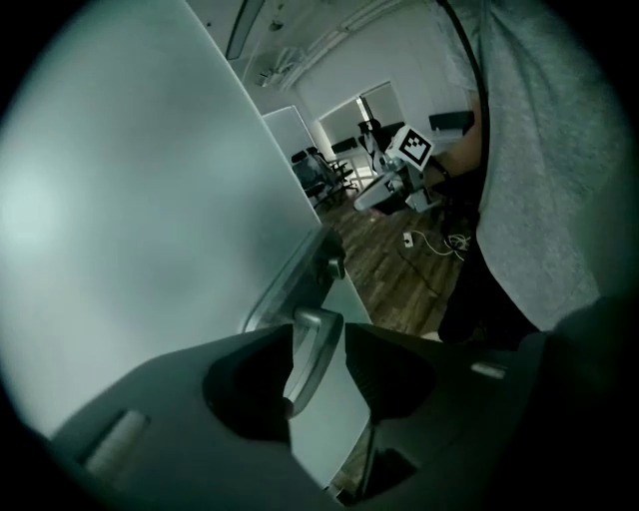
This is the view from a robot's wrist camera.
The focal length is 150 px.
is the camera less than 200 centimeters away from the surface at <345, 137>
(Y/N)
N.
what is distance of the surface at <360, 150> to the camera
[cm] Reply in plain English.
The range from the camera to the surface at <360, 150> is 247.7 centimeters.
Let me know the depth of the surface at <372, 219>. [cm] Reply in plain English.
The distance from the camera to the surface at <372, 219> is 194.6 centimeters.
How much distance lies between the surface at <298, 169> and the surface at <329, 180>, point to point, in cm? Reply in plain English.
The segment joining the surface at <298, 169> and the surface at <329, 180> has a length of 71.6 centimeters.
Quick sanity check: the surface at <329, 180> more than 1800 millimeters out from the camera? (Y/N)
Y.
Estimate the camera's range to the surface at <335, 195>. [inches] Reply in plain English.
Relative to the camera, the surface at <335, 195> sits at a depth of 120.6 inches.
